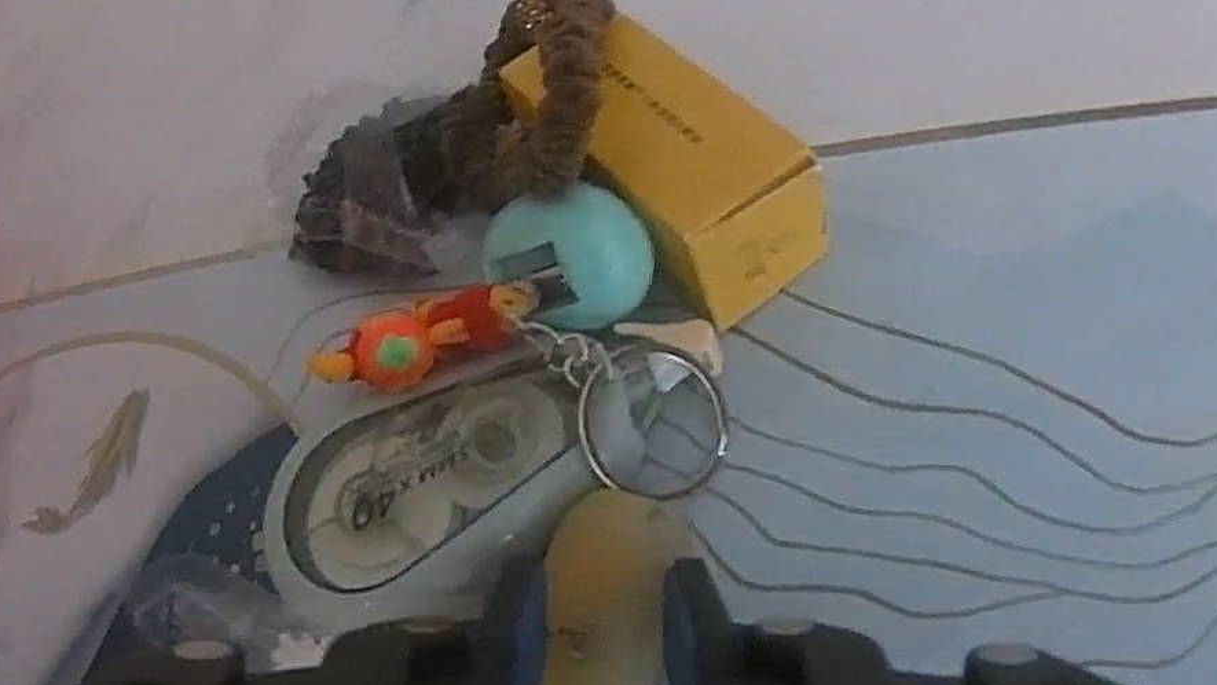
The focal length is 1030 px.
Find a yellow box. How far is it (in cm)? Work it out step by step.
Location: (726, 190)
Opposite edges: (634, 207), (754, 107)
Span in pixels = sqrt((754 - 634)^2 + (207 - 107)^2) = 156 px
Real span: about 3.0 cm
Depth = focal length * real span / span in pixels = 1030 * 3.0 / 156 = 19.8 cm
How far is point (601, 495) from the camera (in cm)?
17.8
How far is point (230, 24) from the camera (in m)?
0.34
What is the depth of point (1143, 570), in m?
0.15
